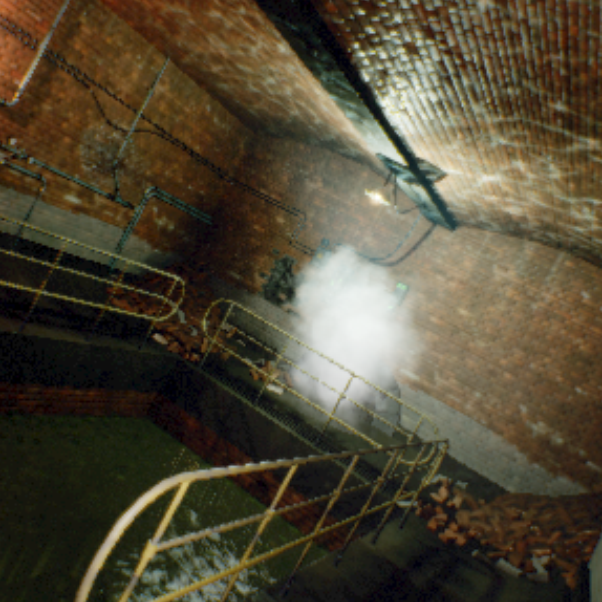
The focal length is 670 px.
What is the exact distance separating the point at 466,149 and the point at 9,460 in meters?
7.46

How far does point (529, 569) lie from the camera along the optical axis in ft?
28.4

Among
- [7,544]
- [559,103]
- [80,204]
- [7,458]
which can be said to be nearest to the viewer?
[559,103]

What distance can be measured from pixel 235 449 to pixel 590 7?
845cm

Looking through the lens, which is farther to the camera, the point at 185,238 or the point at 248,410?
the point at 185,238

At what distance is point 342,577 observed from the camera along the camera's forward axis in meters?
6.31

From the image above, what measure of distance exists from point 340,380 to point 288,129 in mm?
5080

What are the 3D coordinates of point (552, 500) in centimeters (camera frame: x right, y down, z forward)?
(405, 319, 1086)

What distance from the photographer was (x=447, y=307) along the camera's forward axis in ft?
40.4

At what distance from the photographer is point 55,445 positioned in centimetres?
1011

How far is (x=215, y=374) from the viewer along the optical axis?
1187 cm

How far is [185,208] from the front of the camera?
535 inches

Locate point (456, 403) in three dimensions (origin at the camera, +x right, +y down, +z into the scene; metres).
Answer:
(2.76, 1.81, 11.97)

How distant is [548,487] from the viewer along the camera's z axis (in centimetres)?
1119

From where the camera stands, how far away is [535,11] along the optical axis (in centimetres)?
476

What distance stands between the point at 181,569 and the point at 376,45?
8.72 meters

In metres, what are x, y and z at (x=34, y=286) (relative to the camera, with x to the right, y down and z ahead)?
(-4.11, -0.24, 10.33)

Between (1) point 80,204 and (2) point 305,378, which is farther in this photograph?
(2) point 305,378

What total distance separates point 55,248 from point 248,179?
4.63 m

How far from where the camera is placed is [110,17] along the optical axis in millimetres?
10100

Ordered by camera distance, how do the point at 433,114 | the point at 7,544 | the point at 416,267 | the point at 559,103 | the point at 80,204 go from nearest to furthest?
the point at 559,103, the point at 433,114, the point at 7,544, the point at 80,204, the point at 416,267

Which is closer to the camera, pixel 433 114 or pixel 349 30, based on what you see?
pixel 349 30

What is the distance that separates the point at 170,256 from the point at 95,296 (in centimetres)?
261
